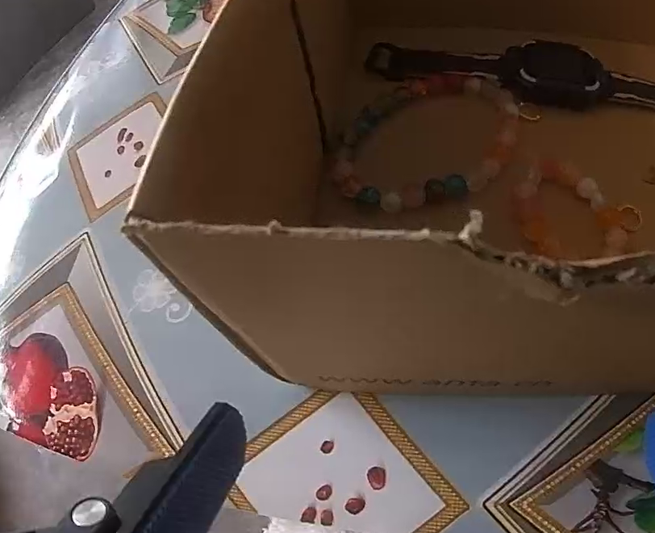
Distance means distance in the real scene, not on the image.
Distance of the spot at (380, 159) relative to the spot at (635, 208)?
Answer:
~11.7cm.
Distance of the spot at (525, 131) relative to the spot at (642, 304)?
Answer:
~15.7cm.
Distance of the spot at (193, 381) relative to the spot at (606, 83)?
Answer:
~23.5cm.
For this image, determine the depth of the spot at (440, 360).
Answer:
~12.6cm.
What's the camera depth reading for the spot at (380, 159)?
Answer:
~22.0cm.
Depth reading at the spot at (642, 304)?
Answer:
~7.9cm.
